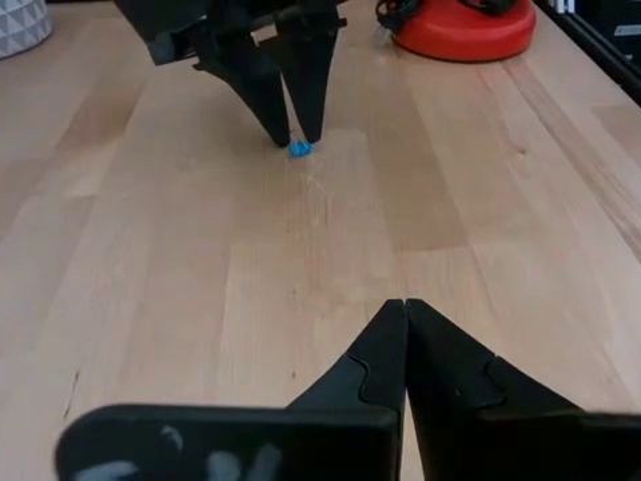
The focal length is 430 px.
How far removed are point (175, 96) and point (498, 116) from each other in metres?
0.276

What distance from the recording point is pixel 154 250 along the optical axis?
26.7 cm

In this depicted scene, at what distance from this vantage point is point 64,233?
281 mm

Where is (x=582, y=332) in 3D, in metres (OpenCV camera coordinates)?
(0.135, 0.047, 0.212)

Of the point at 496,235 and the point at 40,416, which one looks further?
the point at 496,235

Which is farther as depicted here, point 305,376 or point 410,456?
point 305,376

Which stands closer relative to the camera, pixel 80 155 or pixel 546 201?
pixel 546 201

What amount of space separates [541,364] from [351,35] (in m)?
0.387

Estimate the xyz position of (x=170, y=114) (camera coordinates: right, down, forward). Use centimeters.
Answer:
(-12.4, -10.5, 36.9)

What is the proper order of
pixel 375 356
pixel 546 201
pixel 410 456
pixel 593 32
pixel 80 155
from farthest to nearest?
pixel 593 32, pixel 80 155, pixel 546 201, pixel 410 456, pixel 375 356

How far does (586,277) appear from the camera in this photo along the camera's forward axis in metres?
0.234

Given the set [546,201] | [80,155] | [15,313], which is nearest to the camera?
[15,313]

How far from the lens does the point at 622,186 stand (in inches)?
11.13

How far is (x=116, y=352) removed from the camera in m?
0.222

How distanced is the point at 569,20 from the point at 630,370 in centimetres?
42.4

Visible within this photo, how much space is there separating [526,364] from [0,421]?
24.4 centimetres

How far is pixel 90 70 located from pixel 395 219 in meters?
0.345

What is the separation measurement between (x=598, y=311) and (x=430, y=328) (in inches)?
7.34

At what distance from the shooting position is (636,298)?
22.3 cm

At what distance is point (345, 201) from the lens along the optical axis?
286mm

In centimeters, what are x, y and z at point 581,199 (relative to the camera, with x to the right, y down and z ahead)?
(17.5, -2.7, 27.7)

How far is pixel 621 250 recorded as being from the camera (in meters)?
0.246

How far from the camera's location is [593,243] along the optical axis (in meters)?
0.251
